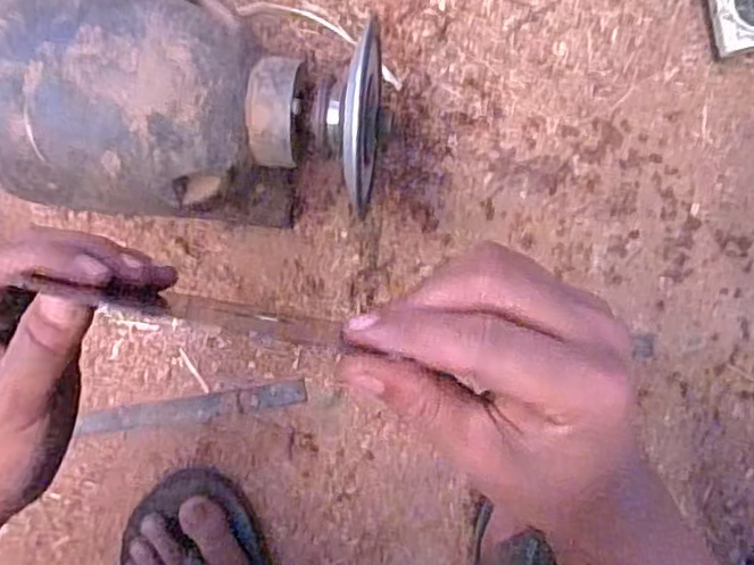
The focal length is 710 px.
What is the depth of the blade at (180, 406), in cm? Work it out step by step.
Opposite edges: (78, 428), (308, 392)
Real span ≈ 17.9 cm
Span in pixels = √((308 − 78)² + (428 − 392)²) = 233 px
Depth = focal length × real span ÷ span in pixels = 710 × 17.9 ÷ 233 = 54.5 cm
